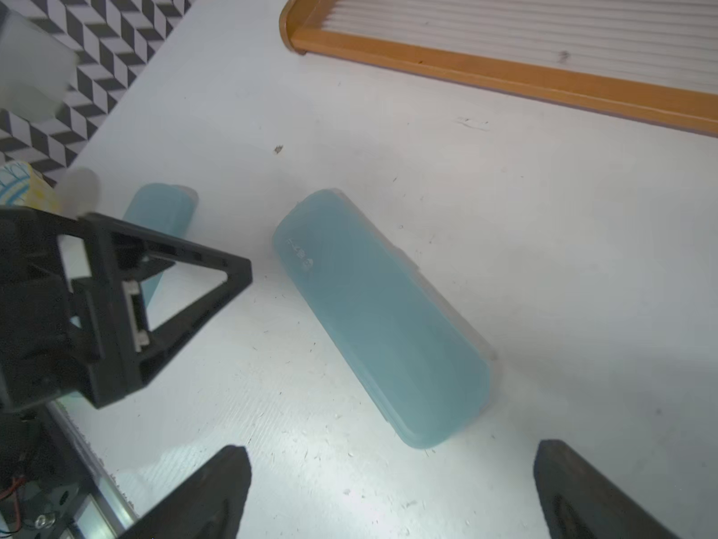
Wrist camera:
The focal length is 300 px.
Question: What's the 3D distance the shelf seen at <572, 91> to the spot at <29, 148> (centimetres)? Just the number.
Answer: 65.9

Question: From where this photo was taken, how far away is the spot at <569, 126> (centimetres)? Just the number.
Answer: 24.0

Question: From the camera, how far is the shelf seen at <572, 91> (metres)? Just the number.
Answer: 0.222

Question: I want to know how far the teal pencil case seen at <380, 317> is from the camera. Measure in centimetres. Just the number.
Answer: 23.3

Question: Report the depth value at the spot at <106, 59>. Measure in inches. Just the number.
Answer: 18.5

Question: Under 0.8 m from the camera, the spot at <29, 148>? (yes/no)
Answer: Yes

